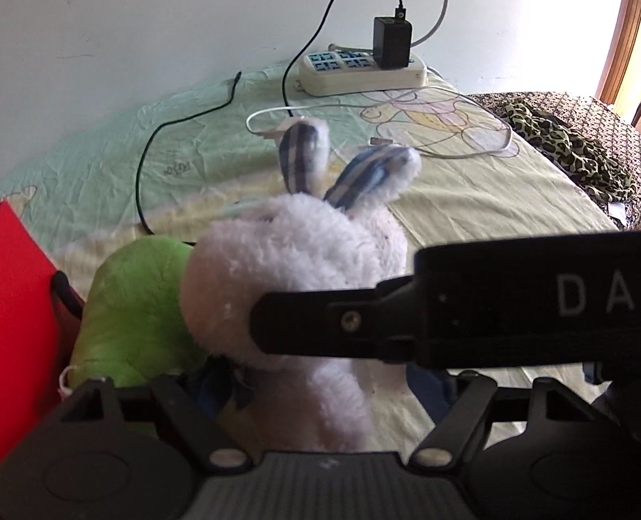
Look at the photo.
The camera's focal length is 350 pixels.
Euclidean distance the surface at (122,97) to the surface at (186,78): 0.10 meters.
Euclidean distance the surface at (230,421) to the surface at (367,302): 0.13 meters.
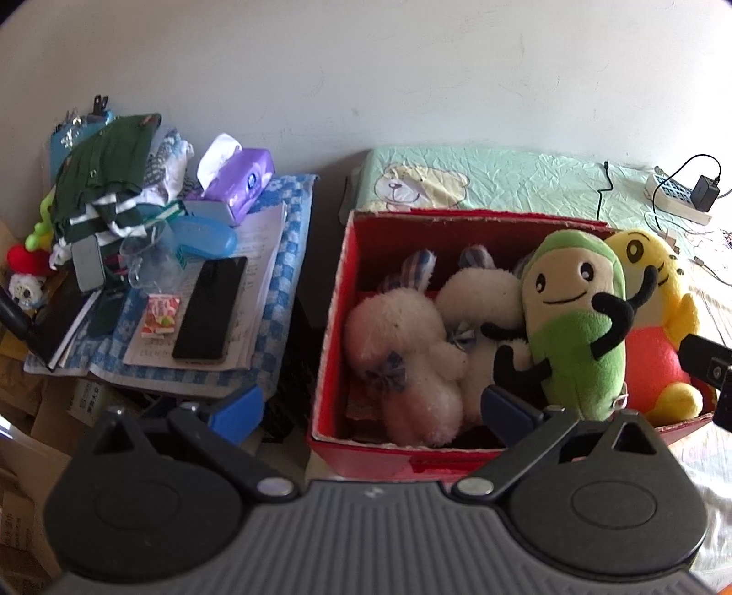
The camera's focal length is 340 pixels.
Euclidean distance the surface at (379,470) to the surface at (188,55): 0.69 meters.
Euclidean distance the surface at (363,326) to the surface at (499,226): 0.14 meters.
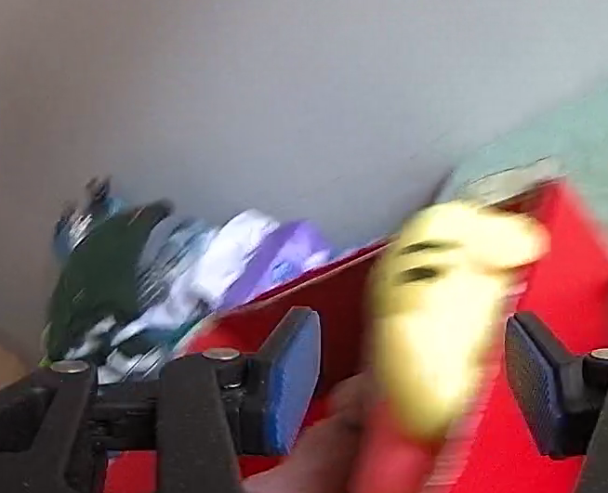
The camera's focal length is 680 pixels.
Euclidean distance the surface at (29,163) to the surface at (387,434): 1.13 meters.
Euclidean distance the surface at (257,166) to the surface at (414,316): 0.72 meters.
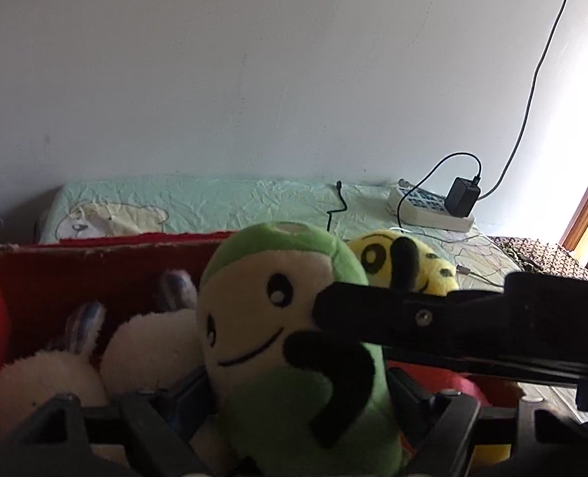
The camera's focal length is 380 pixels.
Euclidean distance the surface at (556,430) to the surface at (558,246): 1.44 meters.
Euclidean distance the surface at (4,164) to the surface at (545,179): 1.36 meters.
